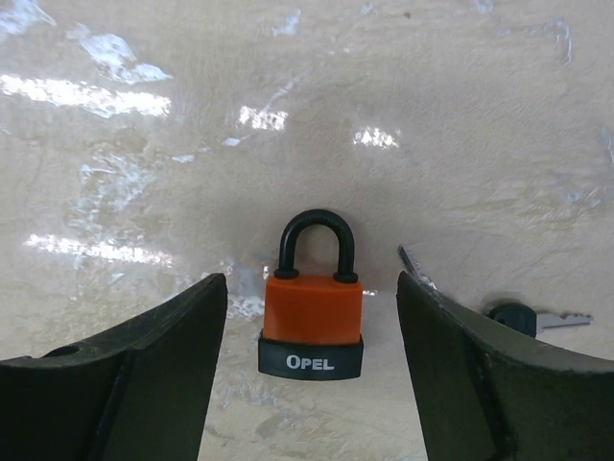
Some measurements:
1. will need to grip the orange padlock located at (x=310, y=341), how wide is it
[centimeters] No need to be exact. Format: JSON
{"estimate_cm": 4}
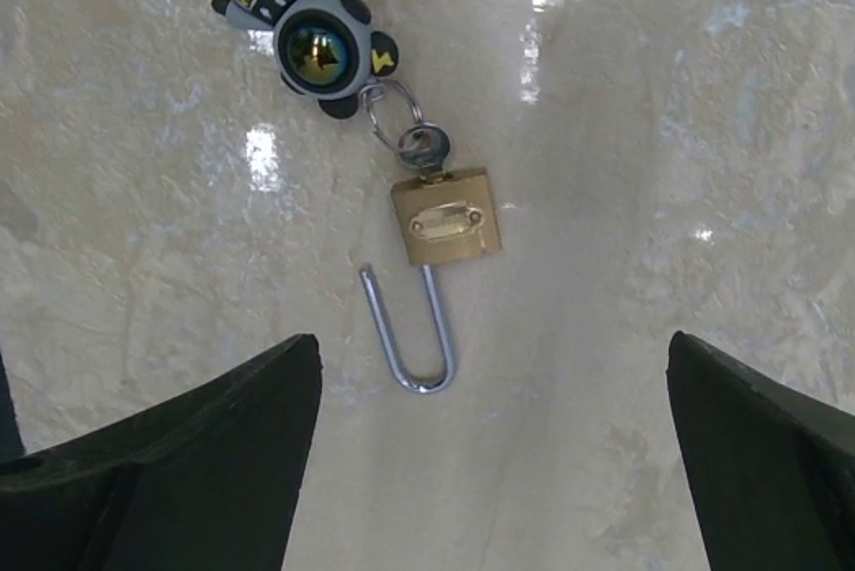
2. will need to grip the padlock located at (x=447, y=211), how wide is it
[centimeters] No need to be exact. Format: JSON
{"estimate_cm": 3}
